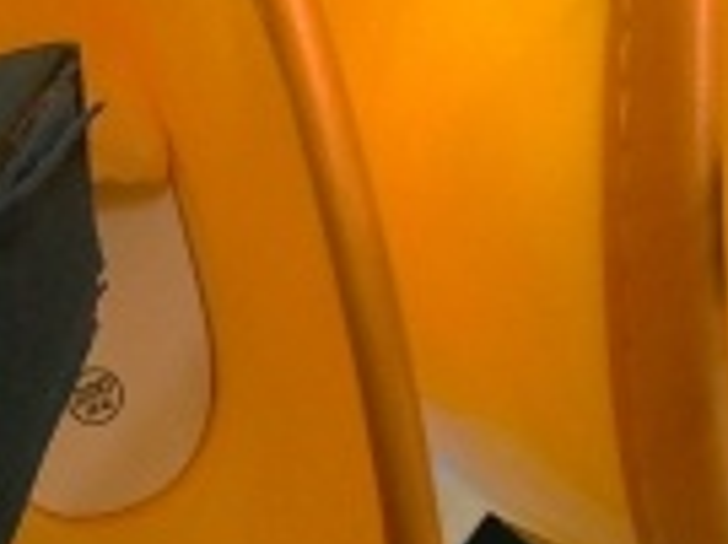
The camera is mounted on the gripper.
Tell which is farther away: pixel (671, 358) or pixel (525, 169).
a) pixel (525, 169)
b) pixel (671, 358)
a

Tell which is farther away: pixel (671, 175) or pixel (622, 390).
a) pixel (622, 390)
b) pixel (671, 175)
a

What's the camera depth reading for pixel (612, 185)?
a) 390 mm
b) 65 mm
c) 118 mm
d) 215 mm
c

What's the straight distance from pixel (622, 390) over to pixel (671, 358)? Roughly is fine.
13 mm

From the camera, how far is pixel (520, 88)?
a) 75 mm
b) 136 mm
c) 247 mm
b

